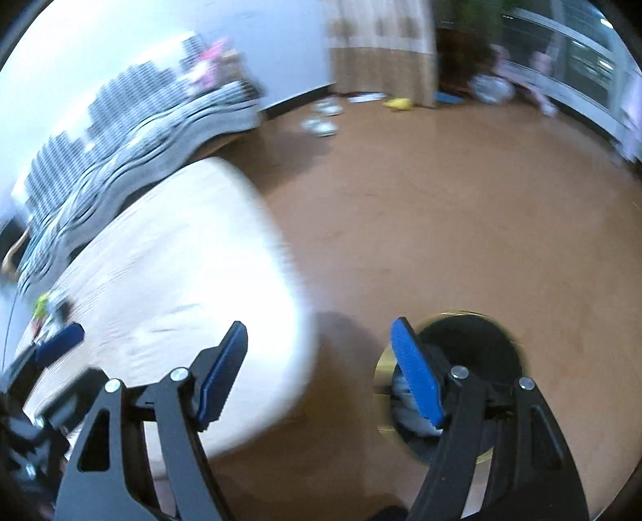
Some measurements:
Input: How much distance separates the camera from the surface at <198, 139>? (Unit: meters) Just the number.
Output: 0.837
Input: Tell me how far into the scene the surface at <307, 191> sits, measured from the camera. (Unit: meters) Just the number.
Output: 1.005
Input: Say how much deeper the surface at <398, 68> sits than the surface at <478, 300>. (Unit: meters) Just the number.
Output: 0.673
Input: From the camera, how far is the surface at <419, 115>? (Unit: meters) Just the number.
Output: 1.287
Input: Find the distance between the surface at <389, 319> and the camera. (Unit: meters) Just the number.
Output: 0.619
